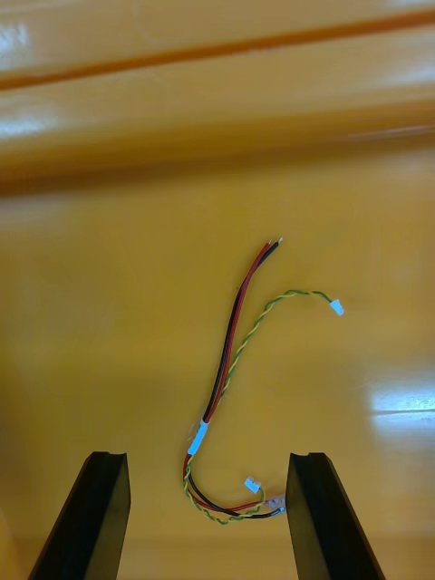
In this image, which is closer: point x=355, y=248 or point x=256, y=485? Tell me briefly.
Point x=355, y=248.
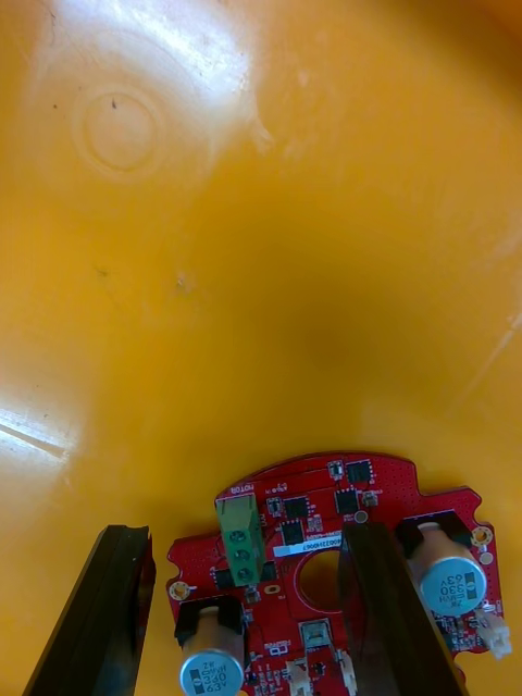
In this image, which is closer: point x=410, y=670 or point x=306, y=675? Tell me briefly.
Point x=410, y=670.
